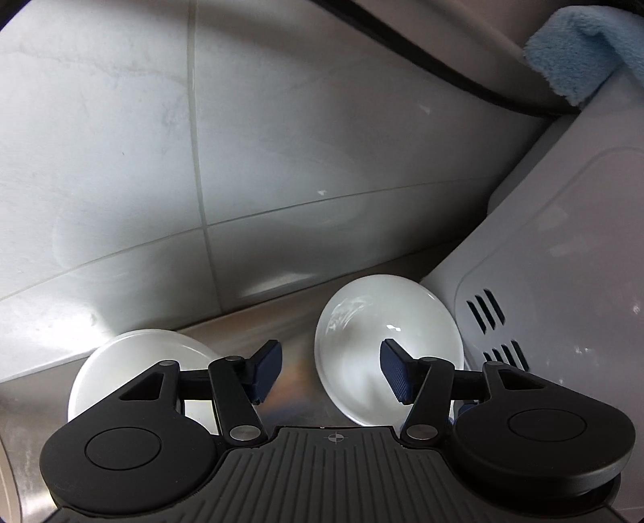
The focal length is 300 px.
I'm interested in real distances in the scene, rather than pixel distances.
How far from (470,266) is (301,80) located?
0.515 feet

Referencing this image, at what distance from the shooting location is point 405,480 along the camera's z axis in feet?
0.15

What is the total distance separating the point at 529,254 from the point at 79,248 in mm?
213

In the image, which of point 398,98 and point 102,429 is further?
point 398,98

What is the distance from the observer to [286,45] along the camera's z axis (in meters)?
0.07

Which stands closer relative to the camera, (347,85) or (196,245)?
(347,85)

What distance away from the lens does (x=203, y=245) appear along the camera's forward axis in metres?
0.13

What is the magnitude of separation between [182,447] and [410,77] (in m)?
0.13

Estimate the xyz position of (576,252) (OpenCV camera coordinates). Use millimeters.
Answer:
(117, -12, 111)

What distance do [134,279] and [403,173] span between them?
15.1cm

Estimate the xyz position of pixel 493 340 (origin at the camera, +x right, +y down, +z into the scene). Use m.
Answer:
(0.109, 0.044, 0.185)

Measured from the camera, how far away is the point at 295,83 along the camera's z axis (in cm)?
7.8

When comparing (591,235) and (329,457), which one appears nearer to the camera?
(329,457)

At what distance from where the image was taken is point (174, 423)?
0.06m

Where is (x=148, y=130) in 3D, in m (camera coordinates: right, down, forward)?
(-0.053, -0.042, 0.068)

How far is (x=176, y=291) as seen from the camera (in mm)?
157

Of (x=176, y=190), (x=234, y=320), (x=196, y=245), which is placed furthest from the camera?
(x=234, y=320)

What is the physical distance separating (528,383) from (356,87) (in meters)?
0.11

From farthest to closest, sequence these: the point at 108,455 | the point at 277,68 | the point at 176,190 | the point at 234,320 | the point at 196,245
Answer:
the point at 234,320, the point at 196,245, the point at 176,190, the point at 277,68, the point at 108,455

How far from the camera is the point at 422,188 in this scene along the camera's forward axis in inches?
7.17

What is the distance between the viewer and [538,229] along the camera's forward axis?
0.424 feet

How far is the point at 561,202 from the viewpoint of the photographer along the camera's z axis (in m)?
0.11

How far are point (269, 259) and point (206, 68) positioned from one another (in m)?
0.12
